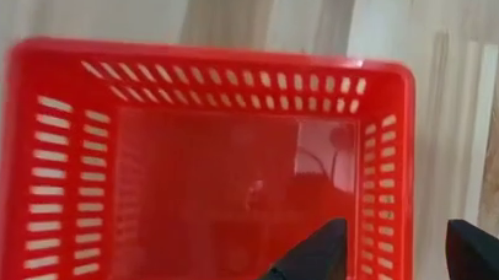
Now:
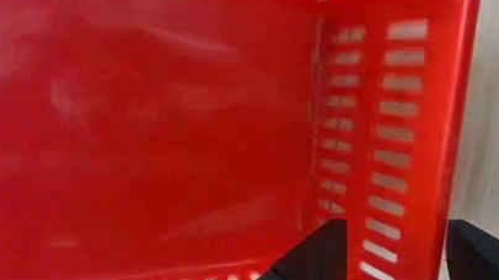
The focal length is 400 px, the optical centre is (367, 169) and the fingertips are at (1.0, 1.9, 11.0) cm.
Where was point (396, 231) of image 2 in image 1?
[391, 246]
